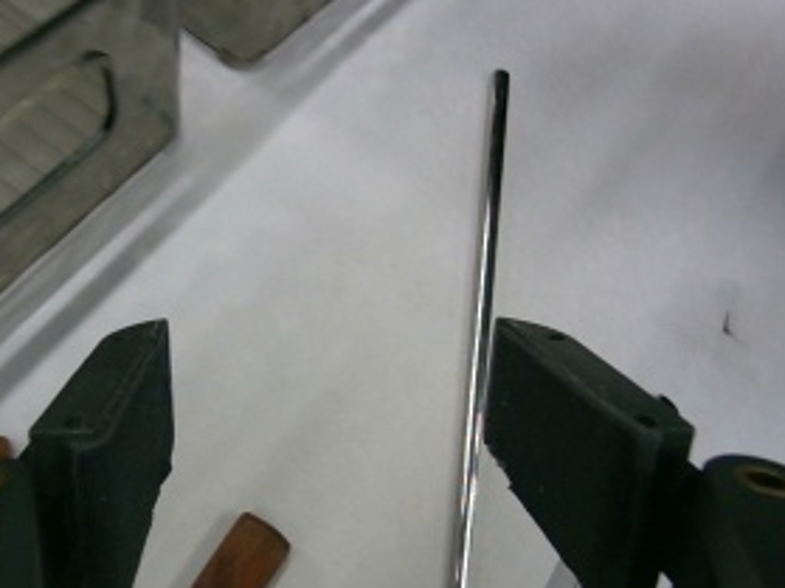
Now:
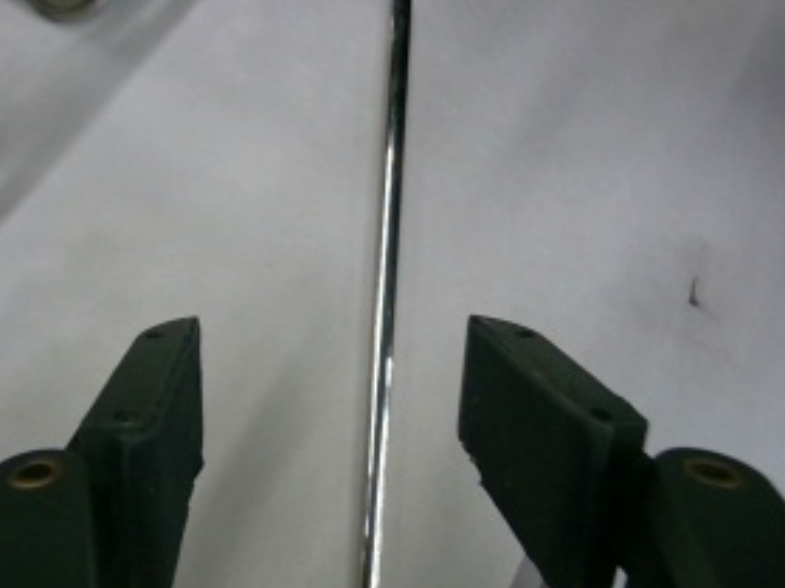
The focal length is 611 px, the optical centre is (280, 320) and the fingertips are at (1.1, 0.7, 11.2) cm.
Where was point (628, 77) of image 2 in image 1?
[680, 149]
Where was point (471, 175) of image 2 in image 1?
[551, 216]
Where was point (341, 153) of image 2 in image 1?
[450, 188]
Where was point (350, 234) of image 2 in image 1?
[456, 250]
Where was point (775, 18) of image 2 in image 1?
out of view
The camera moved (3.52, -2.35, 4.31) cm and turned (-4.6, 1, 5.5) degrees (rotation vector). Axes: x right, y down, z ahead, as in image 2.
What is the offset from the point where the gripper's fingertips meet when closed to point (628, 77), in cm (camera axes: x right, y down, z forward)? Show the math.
Match in image 1: (680, 149)
Lens distortion: small
Without the rotation = (680, 149) rotated by (4.6, -1, -5.5) degrees = (655, 59)
Shift in x = 655 - 628 = 27 px
Pixels from centre = 655 - 280 = 375 px
Depth = (focal length * move right - pixels from centre * move ahead) / shift = (611 * 3.52 - 375 * 4.31) / 27 = (2150.72 - 1616.25) / 27 = 534.47 / 27 = 19.8 cm
Right of the camera ≈ 11.4 cm
Down from the camera ≈ -8.0 cm
From the fingertips = (right, down, depth) - fingertips = (11.4, -8.0, 19.8) - (1.1, 0.7, 11.2) = (10.3, -8.7, 8.6) cm
Between the fingers? no
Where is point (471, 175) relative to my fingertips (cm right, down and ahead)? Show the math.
Match in image 1: (551, 216)
Lens distortion: small
Without the rotation = (551, 216) rotated by (4.6, -1, -5.5) degrees = (530, 140)
Shift in x = 530 - 471 = 59 px
Pixels from centre = 530 - 280 = 250 px
Depth = (focal length * move right - pixels from centre * move ahead) / shift = (611 * 3.52 - 250 * 4.31) / 59 = (2150.72 - 1077.5) / 59 = 1073.22 / 59 = 18.2 cm
Right of the camera = (x - centre x) * depth / focal length = (471 - 280) * 18.2 / 611 = 5.7 cm
Down from the camera = (y - centre y) * depth / focal length = (175 - 320) * 18.2 / 611 = -4.3 cm
From the fingertips = (right, down, depth) - fingertips = (5.7, -4.3, 18.2) - (1.1, 0.7, 11.2) = (4.6, -5.0, 7.0) cm
Between the fingers? no
